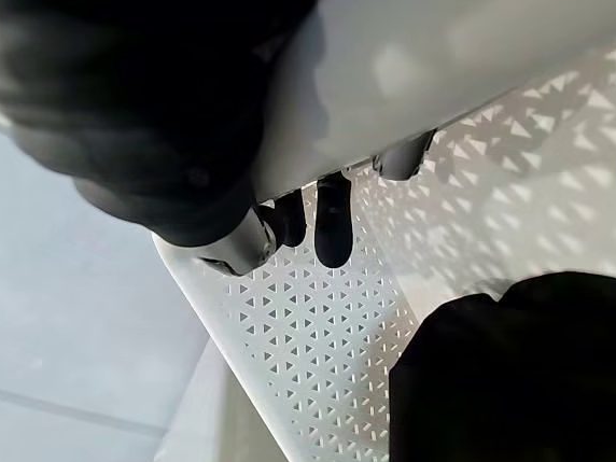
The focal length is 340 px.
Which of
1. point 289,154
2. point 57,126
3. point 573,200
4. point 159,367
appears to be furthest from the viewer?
point 159,367

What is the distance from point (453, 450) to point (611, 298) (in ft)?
0.29

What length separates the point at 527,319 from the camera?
15.4 cm

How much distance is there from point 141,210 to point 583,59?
13.8 cm

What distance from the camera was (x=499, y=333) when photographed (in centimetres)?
16.0

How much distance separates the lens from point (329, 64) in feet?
0.22

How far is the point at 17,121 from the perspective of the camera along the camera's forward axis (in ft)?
0.17

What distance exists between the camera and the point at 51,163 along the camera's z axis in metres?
0.06

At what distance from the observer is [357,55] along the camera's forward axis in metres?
0.06

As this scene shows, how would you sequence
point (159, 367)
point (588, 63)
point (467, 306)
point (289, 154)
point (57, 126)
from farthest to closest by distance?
point (159, 367), point (467, 306), point (588, 63), point (289, 154), point (57, 126)

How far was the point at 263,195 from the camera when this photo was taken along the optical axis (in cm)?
10.2

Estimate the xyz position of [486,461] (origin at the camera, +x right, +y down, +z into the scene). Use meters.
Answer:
(0.070, 0.091, 0.133)

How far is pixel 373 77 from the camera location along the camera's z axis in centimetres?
6.5

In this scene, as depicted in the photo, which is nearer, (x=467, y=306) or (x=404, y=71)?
(x=404, y=71)

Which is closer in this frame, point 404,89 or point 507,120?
point 404,89

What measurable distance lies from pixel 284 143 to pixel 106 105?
4.3cm

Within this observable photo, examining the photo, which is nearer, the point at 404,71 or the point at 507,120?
the point at 404,71

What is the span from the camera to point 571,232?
0.14m

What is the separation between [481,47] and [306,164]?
45 millimetres

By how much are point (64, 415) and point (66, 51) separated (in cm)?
98.3

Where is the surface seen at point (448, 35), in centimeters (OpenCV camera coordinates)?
(2.2, -3.1, 5.5)

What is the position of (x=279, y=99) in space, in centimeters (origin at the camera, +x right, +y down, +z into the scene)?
(-0.7, -3.0, 7.8)
